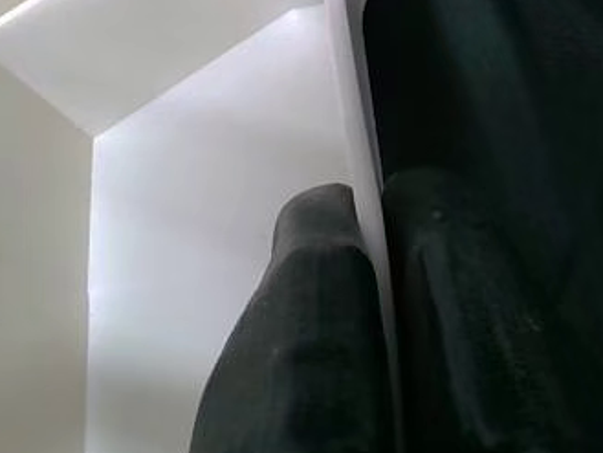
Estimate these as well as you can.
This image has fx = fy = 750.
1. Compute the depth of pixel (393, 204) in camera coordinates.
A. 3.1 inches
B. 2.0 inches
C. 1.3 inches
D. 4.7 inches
A
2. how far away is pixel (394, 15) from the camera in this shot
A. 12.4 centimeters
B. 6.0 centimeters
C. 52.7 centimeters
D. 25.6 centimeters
A
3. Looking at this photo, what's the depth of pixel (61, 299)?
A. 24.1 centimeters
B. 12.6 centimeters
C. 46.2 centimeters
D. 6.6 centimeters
B
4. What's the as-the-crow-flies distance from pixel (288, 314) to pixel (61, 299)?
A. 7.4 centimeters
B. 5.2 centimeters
A
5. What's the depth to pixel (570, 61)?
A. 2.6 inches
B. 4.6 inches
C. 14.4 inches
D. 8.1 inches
B
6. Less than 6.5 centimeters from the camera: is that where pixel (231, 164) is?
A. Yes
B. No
B
